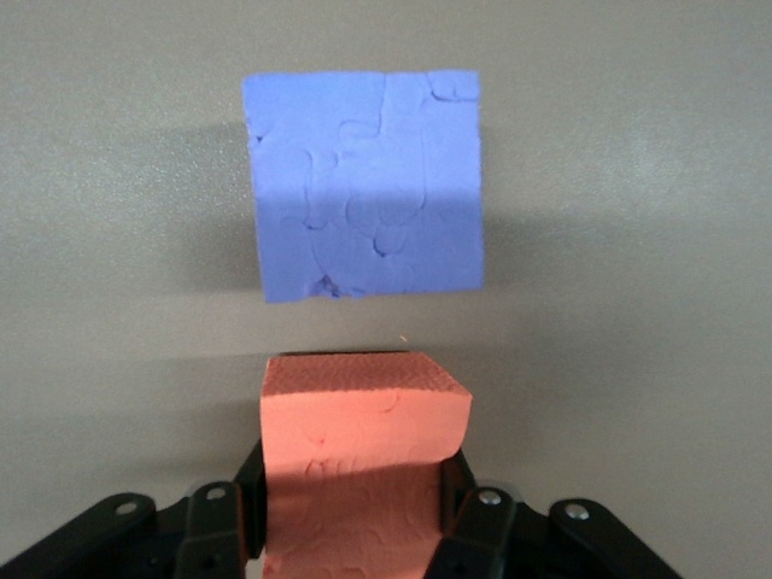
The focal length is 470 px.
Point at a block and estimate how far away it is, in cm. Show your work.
Position in the image: (366, 157)
Opposite edges: (255, 188), (479, 181)
Size in pixels = sqrt((479 - 255)^2 + (188 - 181)^2) = 224 px
Physical size ≈ 5.9 cm
Depth = focal length * physical size / size in pixels = 470 * 5.9 / 224 = 12.4 cm
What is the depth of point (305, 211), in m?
0.122
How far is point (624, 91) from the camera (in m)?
0.189
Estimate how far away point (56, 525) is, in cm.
18.5
